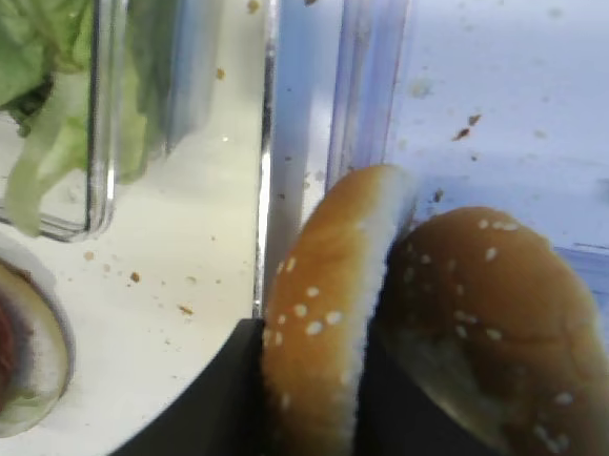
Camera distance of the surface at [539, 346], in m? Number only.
0.094

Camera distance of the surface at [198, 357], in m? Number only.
0.207

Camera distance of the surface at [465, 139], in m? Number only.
0.154

